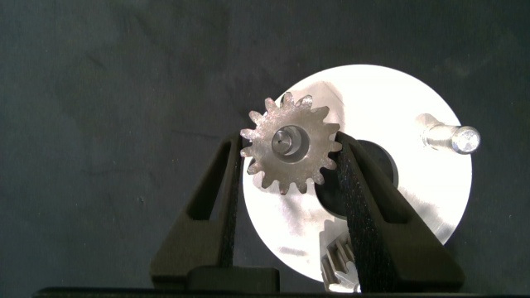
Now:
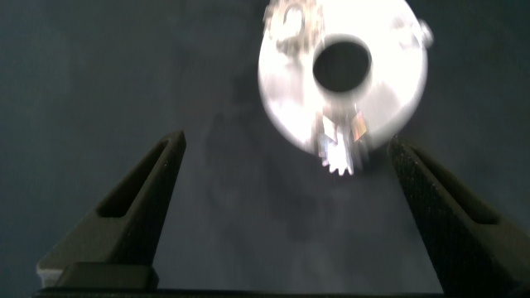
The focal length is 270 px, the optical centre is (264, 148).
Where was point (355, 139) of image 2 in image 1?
hidden
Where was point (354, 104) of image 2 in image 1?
hidden
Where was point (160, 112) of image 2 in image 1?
[123, 234]
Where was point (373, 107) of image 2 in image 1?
hidden
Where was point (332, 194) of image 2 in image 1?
out of view
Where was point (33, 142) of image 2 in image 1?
out of view
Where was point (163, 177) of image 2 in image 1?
on the gripper
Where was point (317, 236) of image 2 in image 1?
out of view
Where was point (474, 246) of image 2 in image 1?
on the gripper
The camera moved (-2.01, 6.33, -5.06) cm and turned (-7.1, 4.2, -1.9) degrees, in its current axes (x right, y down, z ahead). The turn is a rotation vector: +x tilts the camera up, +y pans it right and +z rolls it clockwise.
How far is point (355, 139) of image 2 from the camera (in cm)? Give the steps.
Same point in image 1: hidden, so can't triangulate
Depth: about 23.4 cm
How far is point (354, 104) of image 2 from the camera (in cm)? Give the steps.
Same point in image 1: hidden, so can't triangulate
Depth: about 22.4 cm
